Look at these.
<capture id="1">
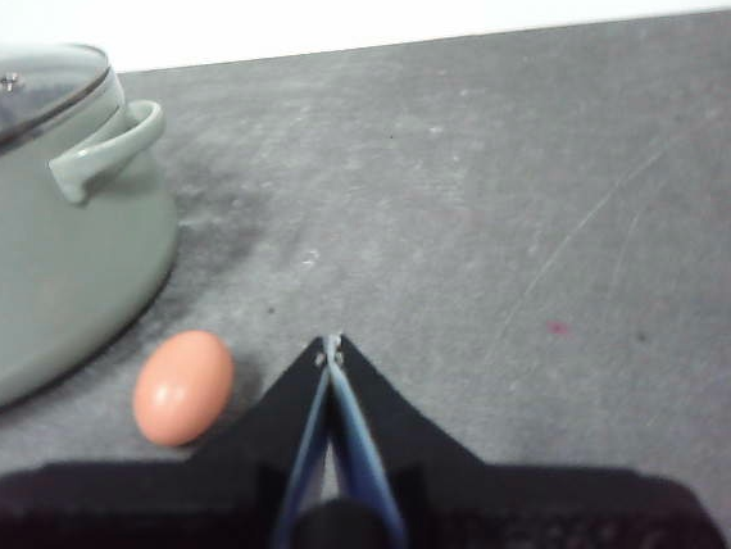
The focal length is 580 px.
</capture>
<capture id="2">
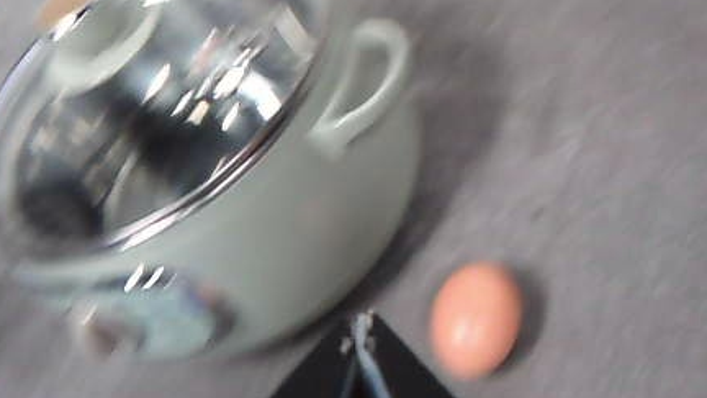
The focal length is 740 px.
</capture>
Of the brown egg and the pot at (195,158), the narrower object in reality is the brown egg.
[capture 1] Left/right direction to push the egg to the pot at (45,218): left.
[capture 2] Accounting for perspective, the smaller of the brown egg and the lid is the brown egg.
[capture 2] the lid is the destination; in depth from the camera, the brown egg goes farther
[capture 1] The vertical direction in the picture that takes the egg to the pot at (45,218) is up.
